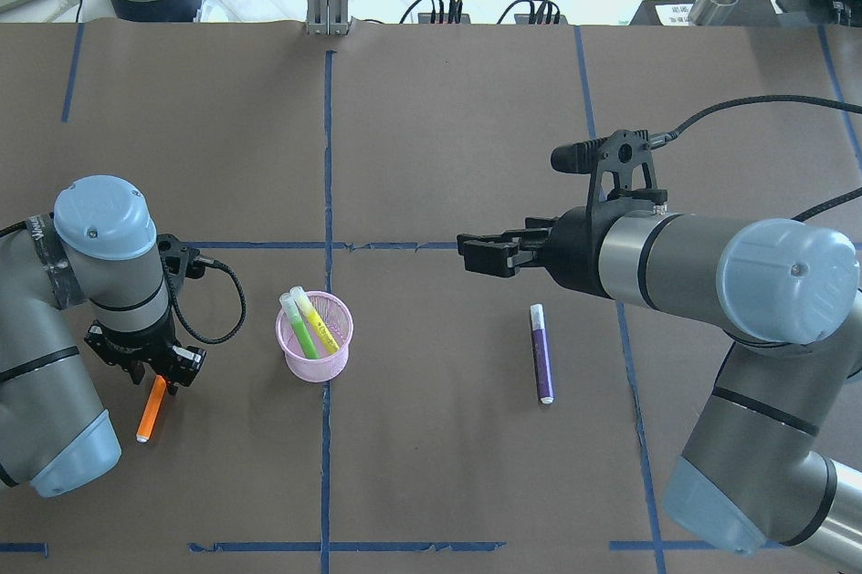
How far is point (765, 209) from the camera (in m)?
0.930
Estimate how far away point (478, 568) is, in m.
0.751
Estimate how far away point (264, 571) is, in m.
0.746
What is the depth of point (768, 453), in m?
0.460
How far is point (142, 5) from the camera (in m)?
1.091
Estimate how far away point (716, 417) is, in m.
0.485
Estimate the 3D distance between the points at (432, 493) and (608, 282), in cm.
38.3
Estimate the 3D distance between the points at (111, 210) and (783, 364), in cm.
52.7
